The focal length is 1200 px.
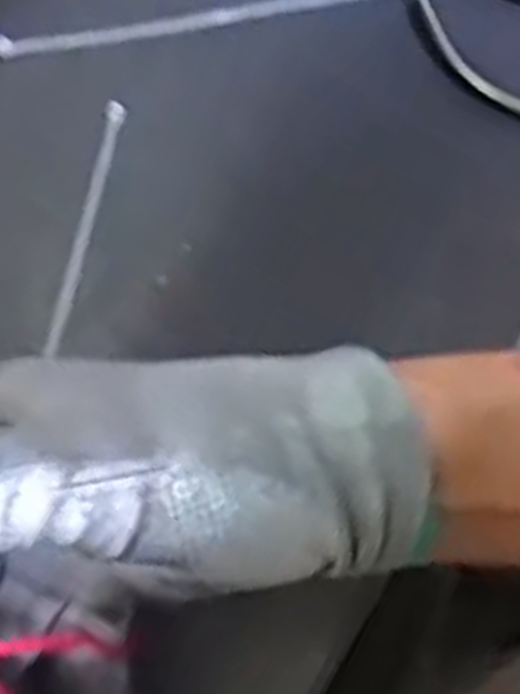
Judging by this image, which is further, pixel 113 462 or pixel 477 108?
pixel 477 108

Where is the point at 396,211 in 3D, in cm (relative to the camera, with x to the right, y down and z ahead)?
(4.7, -4.7, 42.0)

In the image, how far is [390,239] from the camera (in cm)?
41.6

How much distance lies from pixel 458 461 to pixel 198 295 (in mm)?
142

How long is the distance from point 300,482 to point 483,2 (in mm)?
234

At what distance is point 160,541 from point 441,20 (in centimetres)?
24.6

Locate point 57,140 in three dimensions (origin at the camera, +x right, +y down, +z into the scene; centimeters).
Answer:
(-7.2, -7.3, 41.9)

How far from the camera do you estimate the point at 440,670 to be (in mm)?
399

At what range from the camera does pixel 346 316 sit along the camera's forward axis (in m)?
0.409

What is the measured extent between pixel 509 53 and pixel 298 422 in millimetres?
210

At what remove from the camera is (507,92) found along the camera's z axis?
0.420m

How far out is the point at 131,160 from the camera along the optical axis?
41.6cm

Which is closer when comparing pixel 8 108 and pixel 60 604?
pixel 60 604

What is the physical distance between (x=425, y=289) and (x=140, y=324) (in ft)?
0.318

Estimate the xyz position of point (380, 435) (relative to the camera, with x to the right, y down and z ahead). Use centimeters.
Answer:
(2.8, 2.0, 28.2)

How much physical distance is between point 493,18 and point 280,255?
0.117 m

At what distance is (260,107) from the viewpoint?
1.401ft

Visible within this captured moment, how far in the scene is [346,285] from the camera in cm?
41.3

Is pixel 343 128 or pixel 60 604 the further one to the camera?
pixel 343 128

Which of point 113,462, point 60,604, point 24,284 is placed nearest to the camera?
point 113,462

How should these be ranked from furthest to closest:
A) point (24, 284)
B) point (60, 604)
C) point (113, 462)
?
1. point (24, 284)
2. point (60, 604)
3. point (113, 462)

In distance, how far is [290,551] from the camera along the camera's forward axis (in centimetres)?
29.2

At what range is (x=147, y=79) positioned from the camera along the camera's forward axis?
0.424m
